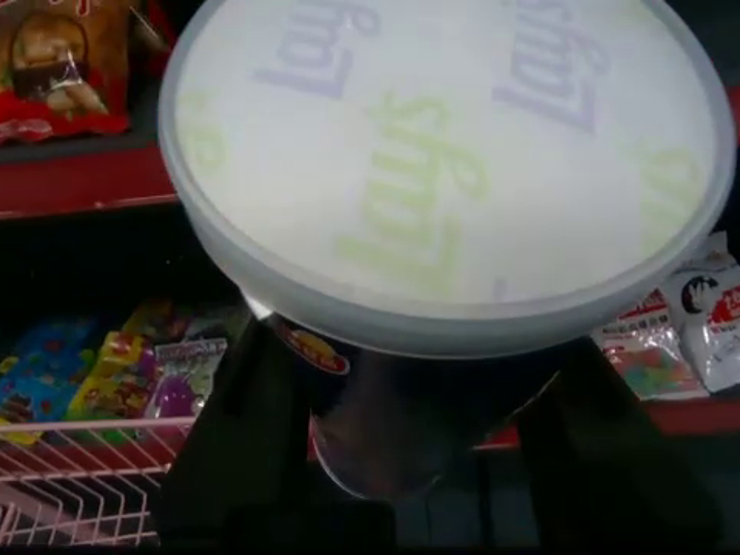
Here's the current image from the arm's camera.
| camera depth of the surface at 22,54 | 40 cm. |
| range to the surface at 122,137 | 39 cm. |
| the surface at 73,105 camera depth | 40 cm. |
